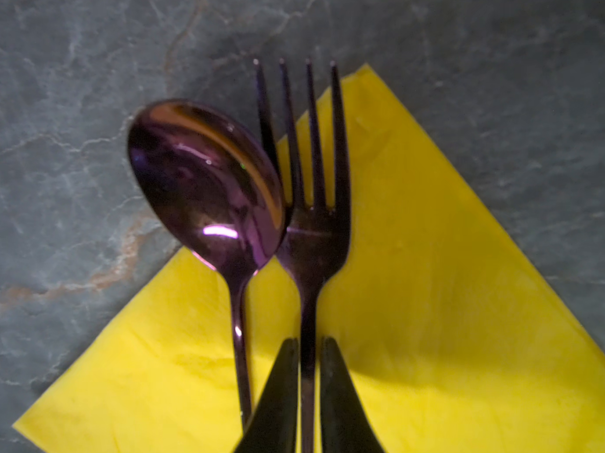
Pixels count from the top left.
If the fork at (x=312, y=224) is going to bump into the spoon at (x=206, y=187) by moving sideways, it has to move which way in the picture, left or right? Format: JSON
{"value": "left"}
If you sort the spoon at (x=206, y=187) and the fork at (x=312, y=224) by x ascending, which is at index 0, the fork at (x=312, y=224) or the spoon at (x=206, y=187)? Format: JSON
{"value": "the spoon"}
